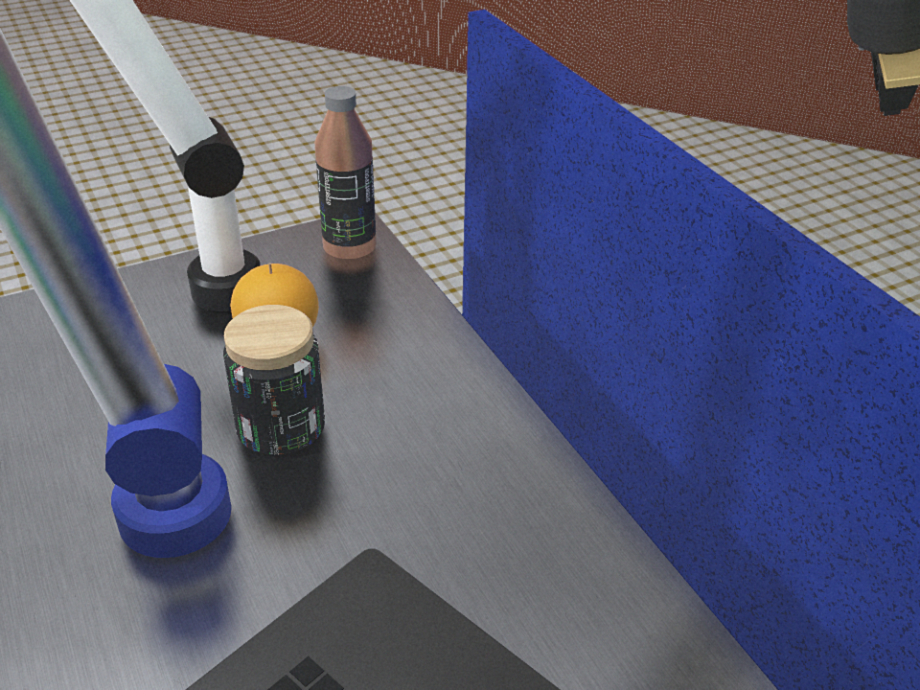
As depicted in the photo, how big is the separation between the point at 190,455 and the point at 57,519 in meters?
0.157

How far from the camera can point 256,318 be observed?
80.8 centimetres

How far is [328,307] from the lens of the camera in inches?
39.40

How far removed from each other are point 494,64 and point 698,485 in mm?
475

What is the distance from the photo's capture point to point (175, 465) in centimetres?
70.5

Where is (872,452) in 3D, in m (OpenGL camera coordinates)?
(0.290, -0.076, -0.715)

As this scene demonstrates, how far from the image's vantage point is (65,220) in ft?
1.945

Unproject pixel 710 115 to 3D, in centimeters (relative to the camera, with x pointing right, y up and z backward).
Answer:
(76.7, 70.3, -311.5)

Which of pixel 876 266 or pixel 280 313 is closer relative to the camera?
pixel 280 313

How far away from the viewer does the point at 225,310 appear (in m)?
0.986

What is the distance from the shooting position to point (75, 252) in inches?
23.77

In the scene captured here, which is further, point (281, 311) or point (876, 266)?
point (876, 266)

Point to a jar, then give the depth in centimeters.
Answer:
(274, 379), 78.2 centimeters

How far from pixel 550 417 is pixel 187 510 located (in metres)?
0.527

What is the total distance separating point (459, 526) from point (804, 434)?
27.3 cm

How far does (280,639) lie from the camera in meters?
0.687

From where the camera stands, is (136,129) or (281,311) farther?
(136,129)

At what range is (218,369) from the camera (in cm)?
92.4
